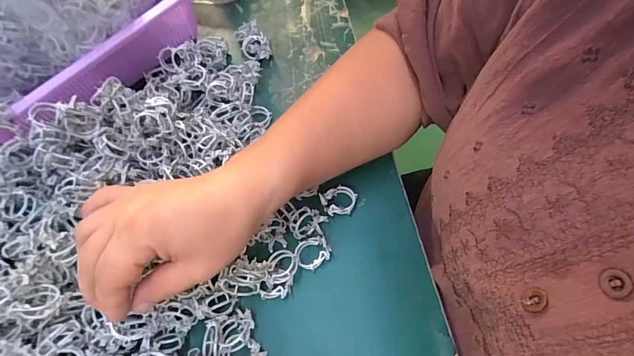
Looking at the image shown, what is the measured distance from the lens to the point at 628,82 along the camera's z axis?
6.01 inches

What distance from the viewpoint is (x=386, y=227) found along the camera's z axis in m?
0.309

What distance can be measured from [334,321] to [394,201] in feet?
0.380

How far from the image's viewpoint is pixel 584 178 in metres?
0.163

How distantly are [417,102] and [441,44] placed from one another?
56mm

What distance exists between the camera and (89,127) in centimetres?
31.9

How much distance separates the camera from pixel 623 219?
15.1 cm

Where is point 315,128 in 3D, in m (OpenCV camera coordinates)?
(0.000, -0.036, 0.268)

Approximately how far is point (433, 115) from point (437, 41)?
0.061 metres

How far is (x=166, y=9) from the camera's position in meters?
0.365

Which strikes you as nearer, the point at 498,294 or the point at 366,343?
the point at 498,294

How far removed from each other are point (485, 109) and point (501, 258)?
0.086 m

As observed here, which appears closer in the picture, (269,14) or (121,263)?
(121,263)

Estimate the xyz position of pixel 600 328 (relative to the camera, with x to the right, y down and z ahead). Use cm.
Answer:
(12.7, 6.7, 15.0)

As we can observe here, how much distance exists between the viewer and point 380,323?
27.6cm

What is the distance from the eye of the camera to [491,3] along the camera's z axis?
221 millimetres

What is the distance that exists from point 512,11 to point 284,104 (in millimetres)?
228

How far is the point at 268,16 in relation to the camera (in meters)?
0.439

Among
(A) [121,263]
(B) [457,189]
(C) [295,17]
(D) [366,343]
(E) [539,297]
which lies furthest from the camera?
(C) [295,17]

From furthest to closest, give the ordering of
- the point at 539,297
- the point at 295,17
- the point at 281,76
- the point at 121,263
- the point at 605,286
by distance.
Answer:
1. the point at 295,17
2. the point at 281,76
3. the point at 121,263
4. the point at 539,297
5. the point at 605,286

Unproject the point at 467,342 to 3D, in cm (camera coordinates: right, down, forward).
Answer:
(11.3, 12.3, 25.7)

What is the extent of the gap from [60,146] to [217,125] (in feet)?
0.410

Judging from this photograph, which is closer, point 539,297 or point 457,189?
point 539,297
